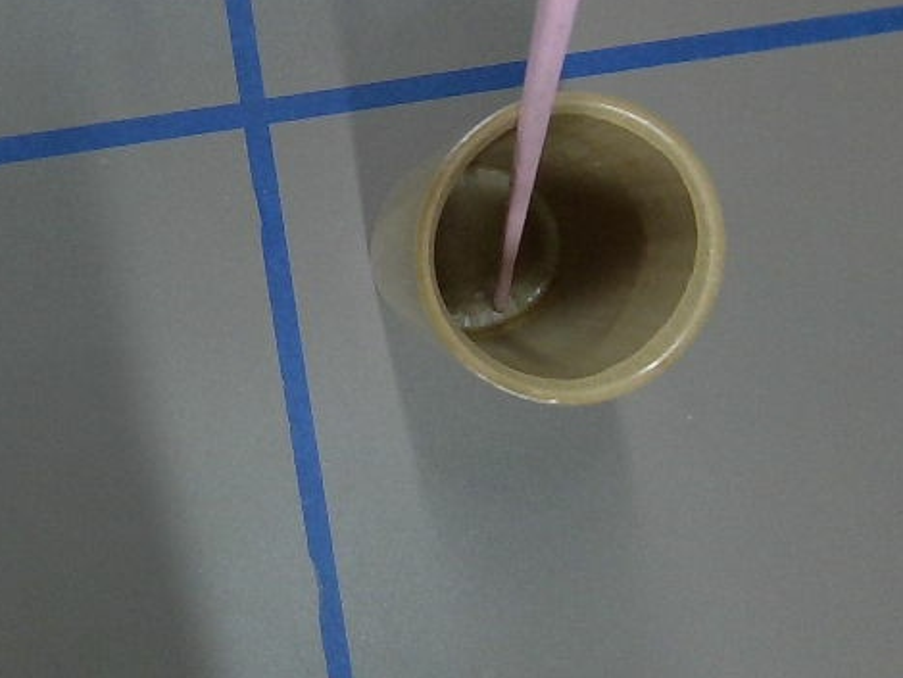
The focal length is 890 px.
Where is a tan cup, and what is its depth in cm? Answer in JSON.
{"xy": [617, 279], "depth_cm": 28.7}
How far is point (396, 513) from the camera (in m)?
0.363
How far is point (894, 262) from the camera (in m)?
0.366
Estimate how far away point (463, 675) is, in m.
0.367
